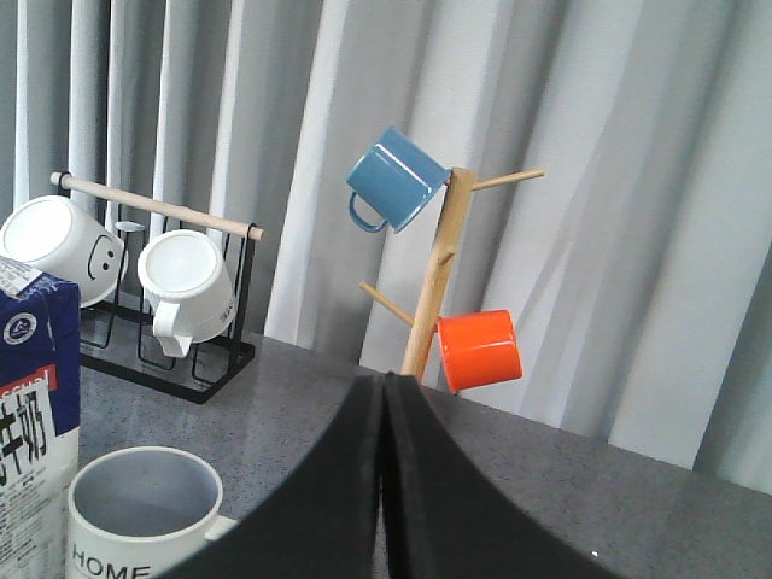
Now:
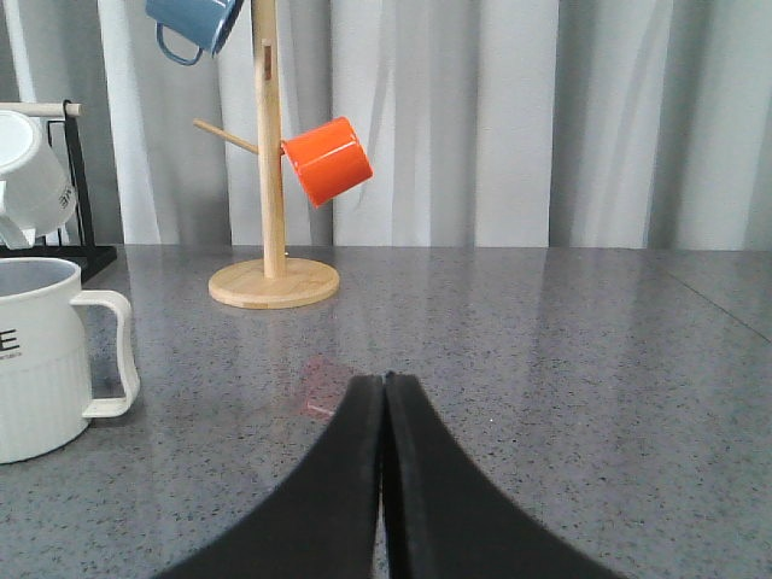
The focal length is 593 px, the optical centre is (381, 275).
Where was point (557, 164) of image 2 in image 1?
[726, 387]
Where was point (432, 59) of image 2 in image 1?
[613, 249]
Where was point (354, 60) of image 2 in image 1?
[529, 231]
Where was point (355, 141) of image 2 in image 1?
[511, 340]
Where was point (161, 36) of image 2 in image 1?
[352, 201]
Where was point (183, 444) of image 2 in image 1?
out of view
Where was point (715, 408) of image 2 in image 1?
out of view
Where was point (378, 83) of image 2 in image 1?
[548, 260]
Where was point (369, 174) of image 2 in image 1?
[518, 375]
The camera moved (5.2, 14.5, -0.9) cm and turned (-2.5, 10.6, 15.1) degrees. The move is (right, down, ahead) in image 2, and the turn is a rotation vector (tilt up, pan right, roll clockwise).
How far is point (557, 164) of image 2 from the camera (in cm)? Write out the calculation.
Same point in image 1: (726, 387)
Lens distortion: small
Without the rotation = (726, 387) rotated by (2.5, -10.6, -15.1) degrees = (604, 281)
Disparity in y = 281 - 164 = 117 px
Pixels from centre = 281 - 275 = 6 px
Depth = (focal length * move down - pixels from centre * move ahead) / disparity = (593 * 14.5 - 6 * (-0.9)) / 117 = (8598.5 - (-5.4)) / 117 = 8603.9 / 117 = 73.5 cm
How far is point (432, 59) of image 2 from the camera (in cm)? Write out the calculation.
Same point in image 1: (613, 249)
Lens distortion: small
Without the rotation = (613, 249) rotated by (2.5, -10.6, -15.1) degrees = (479, 182)
Disparity in y = 182 - 59 = 123 px
Pixels from centre = 182 - 275 = -93 px
Depth = (focal length * move down - pixels from centre * move ahead) / disparity = (593 * 14.5 - (-93) * (-0.9)) / 123 = (8598.5 - 83.7) / 123 = 8514.8 / 123 = 69.2 cm
